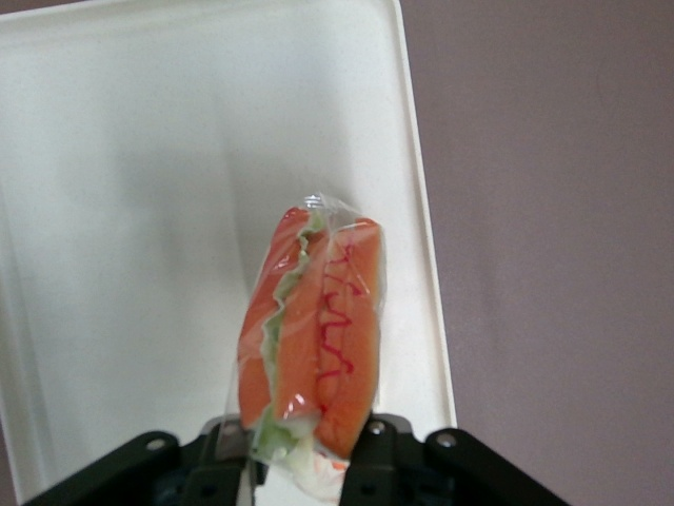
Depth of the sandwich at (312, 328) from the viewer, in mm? Somewhere near 135 millimeters.
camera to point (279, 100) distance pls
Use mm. Approximately 234 millimeters.
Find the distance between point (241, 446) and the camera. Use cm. I'd say 10.4 centimeters.
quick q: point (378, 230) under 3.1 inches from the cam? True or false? false
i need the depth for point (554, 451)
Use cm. Maybe 24.5 centimeters.
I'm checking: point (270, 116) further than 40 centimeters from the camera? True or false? false
